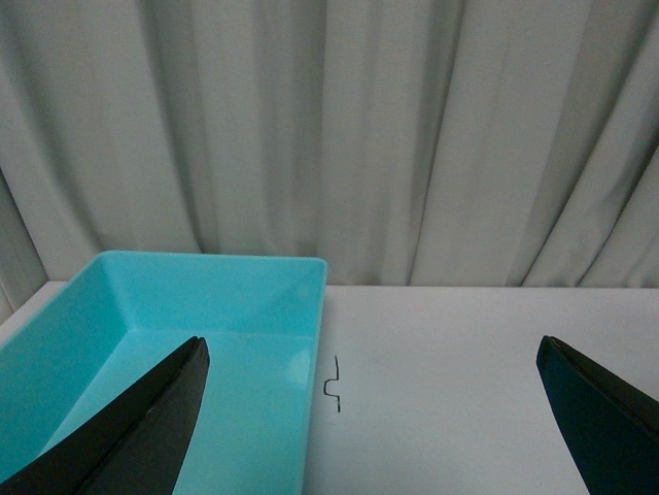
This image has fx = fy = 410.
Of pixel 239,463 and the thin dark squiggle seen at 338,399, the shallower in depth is pixel 239,463.
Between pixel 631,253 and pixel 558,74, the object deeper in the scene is pixel 631,253.
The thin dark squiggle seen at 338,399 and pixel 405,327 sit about 13.3 cm from each other.
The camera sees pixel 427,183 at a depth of 47.7 cm.
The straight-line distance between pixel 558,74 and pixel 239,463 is 46.3 cm.
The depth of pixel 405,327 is 48.8 cm.
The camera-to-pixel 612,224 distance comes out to 51.5 cm.
